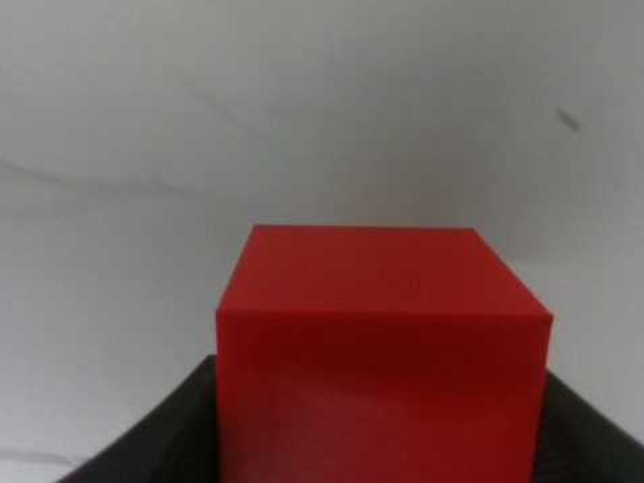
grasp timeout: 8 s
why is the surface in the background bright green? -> It isn't, it's pale grey.
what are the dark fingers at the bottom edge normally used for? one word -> Gripping
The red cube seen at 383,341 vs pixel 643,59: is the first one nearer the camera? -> yep
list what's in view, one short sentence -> There's a red block between dark gripper fingers, over a pale grey surface with a few dark marks.
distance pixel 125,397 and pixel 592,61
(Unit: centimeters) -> 17.5 cm
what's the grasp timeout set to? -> The grasp timeout is set to 8 s.
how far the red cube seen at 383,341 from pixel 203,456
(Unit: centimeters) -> 3.3 cm
